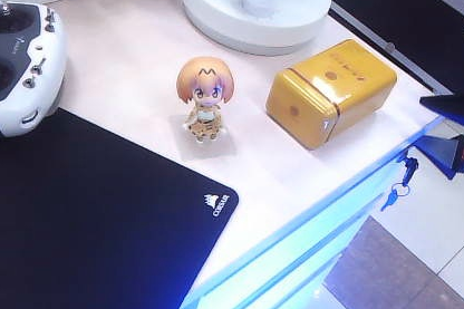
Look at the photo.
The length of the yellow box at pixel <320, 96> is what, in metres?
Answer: 0.142 metres.
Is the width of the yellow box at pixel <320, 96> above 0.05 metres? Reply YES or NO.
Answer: YES.
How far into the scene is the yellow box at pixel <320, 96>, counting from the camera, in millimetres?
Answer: 542 millimetres.
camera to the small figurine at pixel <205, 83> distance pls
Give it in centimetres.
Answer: 47.5 centimetres.
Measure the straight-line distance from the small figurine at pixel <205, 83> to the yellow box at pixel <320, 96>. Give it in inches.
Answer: 5.4 inches.
